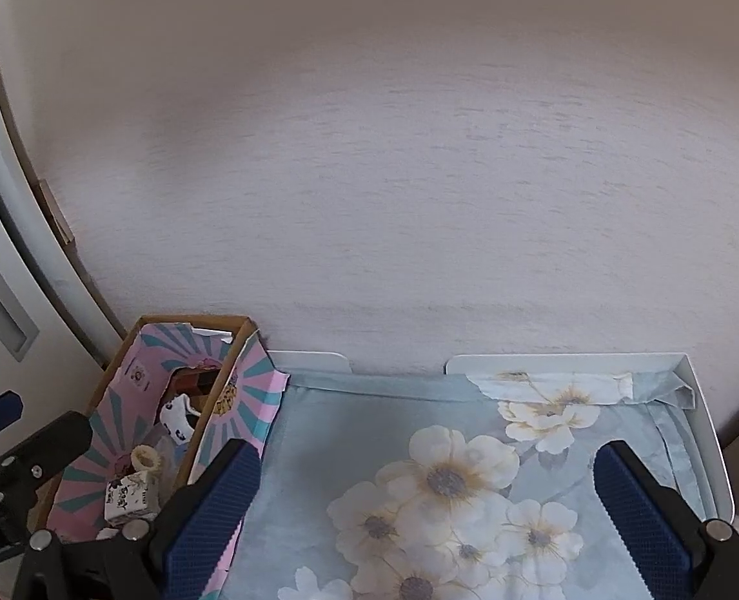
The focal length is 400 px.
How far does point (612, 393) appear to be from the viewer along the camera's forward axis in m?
0.334

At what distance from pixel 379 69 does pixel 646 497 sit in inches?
9.44

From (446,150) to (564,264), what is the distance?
0.128 metres

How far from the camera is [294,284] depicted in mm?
349

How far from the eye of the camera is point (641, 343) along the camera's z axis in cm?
32.0

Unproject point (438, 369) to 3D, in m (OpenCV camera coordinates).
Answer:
(0.069, 0.070, 0.393)

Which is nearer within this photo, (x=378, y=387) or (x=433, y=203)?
(x=433, y=203)

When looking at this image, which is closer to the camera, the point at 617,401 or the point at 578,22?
the point at 578,22

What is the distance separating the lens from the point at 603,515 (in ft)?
0.824

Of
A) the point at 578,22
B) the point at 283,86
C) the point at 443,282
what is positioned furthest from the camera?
the point at 443,282

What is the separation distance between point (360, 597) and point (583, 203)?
0.343 meters

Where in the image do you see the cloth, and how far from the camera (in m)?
(360,421), 0.374 m

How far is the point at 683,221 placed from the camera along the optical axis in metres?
0.225

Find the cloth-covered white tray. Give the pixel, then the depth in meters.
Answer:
[705, 408], 0.275 meters

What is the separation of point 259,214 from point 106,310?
31.3 cm

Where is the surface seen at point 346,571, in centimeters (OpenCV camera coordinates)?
(-2.6, 21.9, 27.1)

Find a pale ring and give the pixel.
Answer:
(151, 461)

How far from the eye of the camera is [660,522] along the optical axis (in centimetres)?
5.7

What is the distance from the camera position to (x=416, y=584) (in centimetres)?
25.1

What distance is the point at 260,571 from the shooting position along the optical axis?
280mm
